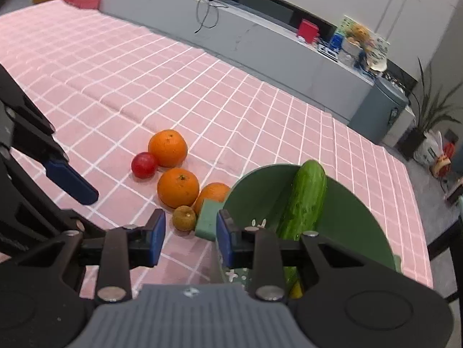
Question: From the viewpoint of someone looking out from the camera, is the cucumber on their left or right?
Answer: Right.

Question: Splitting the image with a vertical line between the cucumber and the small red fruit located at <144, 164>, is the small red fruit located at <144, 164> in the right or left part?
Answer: Left.

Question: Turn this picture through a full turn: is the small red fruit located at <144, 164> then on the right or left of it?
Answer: Left.

